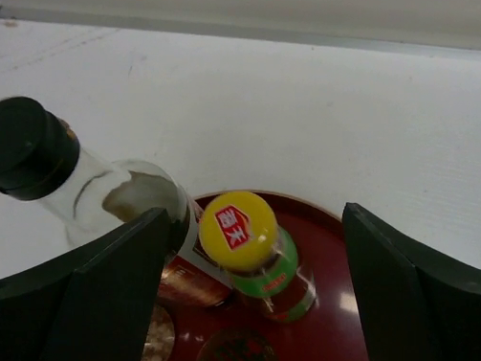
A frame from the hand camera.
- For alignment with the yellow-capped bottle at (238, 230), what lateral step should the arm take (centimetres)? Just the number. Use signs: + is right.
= -0.7
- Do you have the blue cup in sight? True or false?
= False.
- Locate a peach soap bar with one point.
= No peach soap bar in this image.
